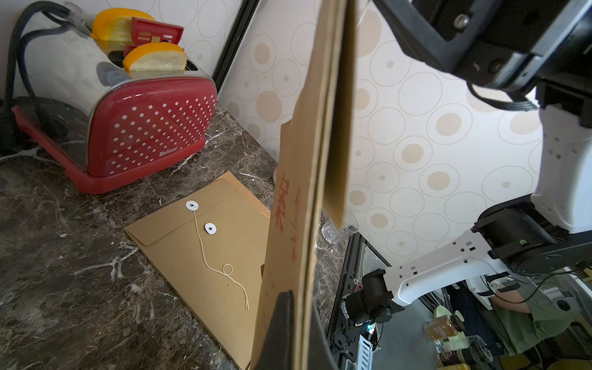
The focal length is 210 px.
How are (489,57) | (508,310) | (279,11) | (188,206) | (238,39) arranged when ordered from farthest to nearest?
1. (508,310)
2. (238,39)
3. (279,11)
4. (188,206)
5. (489,57)

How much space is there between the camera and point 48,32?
0.266 metres

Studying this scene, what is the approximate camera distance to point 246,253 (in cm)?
44.9

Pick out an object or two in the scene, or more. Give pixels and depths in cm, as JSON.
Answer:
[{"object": "glossy red dotted toaster", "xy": [153, 128], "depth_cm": 34.4}]

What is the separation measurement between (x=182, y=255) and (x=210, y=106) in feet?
0.954

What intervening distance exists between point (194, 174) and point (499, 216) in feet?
1.984

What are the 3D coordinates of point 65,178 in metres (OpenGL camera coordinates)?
(-0.372, 0.009, -0.336)

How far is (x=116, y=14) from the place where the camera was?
0.283 meters

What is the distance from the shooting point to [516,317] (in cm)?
119.0

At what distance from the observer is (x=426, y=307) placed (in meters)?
0.773

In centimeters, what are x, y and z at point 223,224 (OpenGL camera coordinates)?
(-15.5, -8.2, -45.7)

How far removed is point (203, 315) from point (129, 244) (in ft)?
0.532

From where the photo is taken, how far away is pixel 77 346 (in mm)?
247

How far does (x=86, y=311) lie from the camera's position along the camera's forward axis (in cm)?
26.7

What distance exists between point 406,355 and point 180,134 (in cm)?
77.6

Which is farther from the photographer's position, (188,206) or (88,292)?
(188,206)

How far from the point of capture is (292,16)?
2.046 ft

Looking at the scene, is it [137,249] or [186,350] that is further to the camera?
[137,249]
